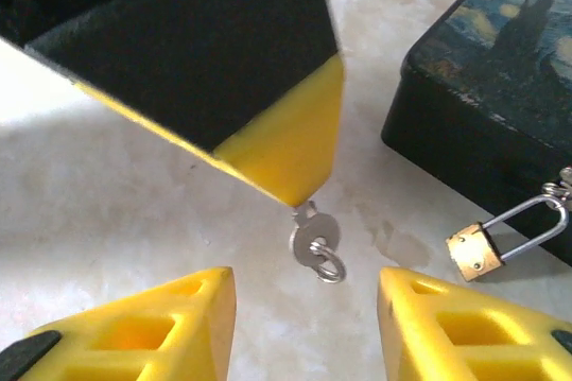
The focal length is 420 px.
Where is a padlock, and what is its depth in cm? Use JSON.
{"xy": [472, 248], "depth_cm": 26.0}
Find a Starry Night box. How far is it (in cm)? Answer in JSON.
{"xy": [522, 86], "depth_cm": 25.2}
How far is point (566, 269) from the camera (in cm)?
27.6
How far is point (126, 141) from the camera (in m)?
0.311
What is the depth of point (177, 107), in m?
0.076
